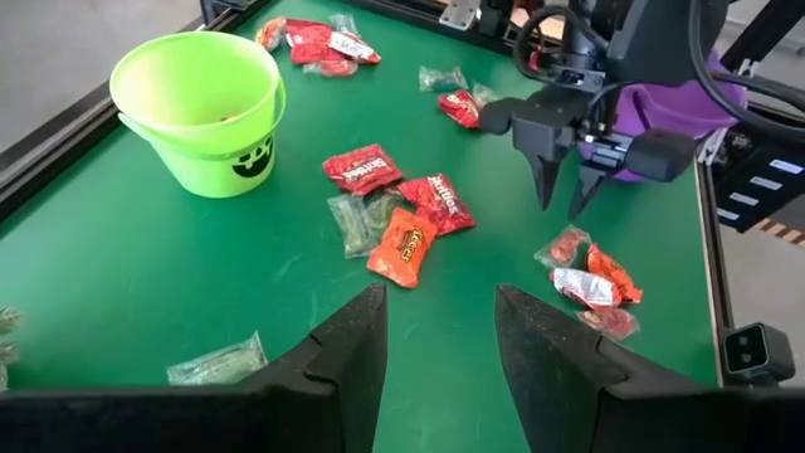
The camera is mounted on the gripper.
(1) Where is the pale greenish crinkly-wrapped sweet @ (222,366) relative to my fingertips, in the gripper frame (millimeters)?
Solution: It's 167 mm left, 170 mm down and 187 mm forward.
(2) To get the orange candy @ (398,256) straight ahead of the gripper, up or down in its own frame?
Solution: In the gripper frame, pointing straight at the orange candy @ (398,256) requires the gripper to move down.
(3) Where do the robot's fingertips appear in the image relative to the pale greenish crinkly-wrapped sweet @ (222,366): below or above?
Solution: In the image, the robot's fingertips are above the pale greenish crinkly-wrapped sweet @ (222,366).
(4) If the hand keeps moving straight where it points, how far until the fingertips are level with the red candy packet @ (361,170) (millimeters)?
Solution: That'd be 382 mm.
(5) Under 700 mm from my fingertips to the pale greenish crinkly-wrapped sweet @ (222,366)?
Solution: yes
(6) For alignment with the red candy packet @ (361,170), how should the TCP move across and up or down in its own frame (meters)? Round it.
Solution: The alignment correction needed for the red candy packet @ (361,170) in the end effector's frame is 0.06 m left and 0.04 m down.
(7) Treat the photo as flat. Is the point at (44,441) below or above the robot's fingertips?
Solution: In the photo, the point at (44,441) is below the robot's fingertips.
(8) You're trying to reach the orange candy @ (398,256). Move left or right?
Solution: Left, no doubt.
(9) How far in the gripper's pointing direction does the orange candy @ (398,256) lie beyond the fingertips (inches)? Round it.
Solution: The orange candy @ (398,256) is 11 in ahead.
